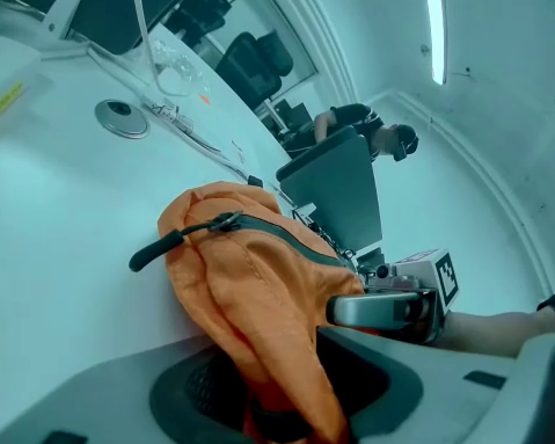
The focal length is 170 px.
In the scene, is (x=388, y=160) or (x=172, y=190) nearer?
(x=172, y=190)

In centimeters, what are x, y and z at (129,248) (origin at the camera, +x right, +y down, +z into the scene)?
(-10.6, 1.6, 10.4)

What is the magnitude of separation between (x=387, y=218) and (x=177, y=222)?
7.907ft

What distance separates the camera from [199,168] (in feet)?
0.75

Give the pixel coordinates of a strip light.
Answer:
(436, 35)

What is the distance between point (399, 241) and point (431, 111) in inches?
83.22

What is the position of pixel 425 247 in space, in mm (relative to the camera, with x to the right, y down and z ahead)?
(1767, 259, 1679)

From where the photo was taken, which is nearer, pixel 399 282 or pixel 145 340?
pixel 145 340

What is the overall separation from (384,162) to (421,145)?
0.65m

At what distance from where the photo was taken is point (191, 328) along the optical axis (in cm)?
11.8

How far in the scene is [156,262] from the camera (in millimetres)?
117

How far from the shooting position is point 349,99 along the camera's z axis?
8.610 feet

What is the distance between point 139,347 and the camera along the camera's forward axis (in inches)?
2.91

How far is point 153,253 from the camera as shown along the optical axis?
0.09 m

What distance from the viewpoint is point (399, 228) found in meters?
1.91

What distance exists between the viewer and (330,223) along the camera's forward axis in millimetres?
644

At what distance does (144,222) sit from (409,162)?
286.9 centimetres
